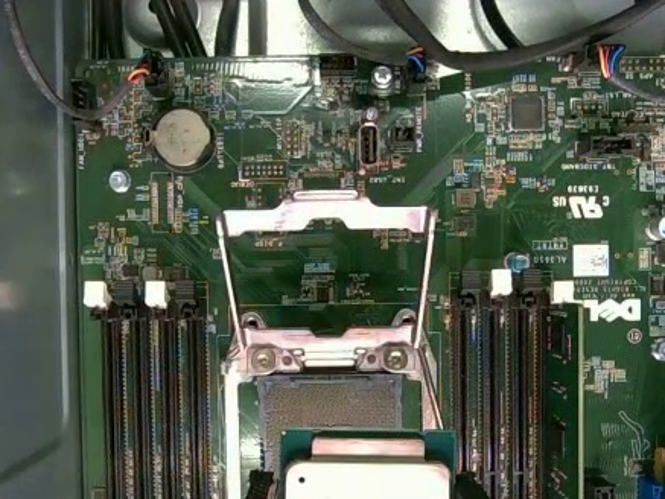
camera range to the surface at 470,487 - 140 millimeters
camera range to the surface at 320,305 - 216 millimeters
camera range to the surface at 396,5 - 173 millimeters
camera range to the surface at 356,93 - 220 millimeters
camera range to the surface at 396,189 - 218 millimeters
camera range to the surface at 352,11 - 234 millimeters
